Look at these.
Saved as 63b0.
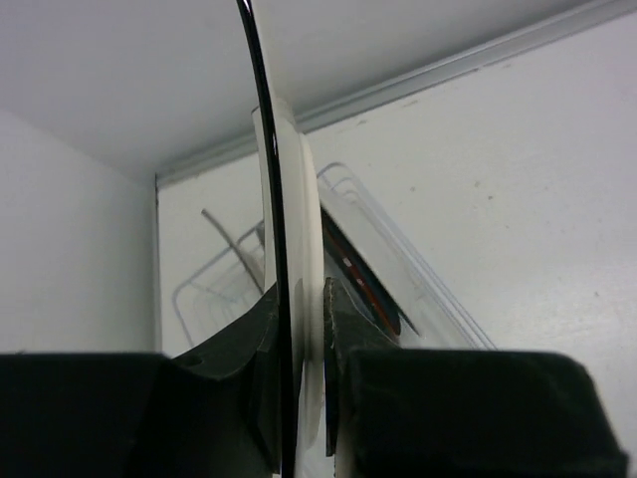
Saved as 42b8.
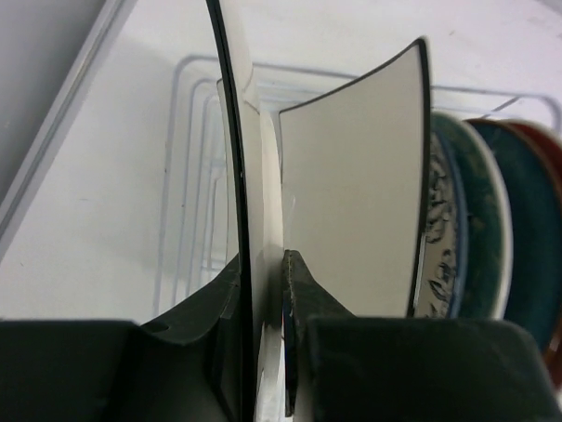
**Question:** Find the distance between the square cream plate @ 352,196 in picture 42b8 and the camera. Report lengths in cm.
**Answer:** 23.9 cm

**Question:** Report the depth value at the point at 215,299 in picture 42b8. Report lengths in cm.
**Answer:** 9.1 cm

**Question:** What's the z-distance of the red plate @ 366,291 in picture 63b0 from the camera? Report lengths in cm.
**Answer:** 35.5 cm

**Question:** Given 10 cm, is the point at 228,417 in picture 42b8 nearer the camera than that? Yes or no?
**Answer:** yes

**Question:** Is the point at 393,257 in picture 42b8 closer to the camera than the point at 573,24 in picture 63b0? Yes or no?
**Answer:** yes

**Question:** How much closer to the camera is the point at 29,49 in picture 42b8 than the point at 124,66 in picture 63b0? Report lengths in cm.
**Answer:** 17.5 cm

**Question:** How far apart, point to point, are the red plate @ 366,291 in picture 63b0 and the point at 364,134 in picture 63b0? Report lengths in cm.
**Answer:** 35.7 cm

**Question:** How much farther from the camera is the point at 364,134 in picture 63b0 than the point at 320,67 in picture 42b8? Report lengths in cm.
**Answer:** 24.3 cm

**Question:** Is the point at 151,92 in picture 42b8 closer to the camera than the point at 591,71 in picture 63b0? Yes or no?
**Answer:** yes

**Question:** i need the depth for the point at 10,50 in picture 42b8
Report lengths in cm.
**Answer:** 37.3 cm

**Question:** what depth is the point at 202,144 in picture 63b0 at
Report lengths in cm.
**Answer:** 76.1 cm

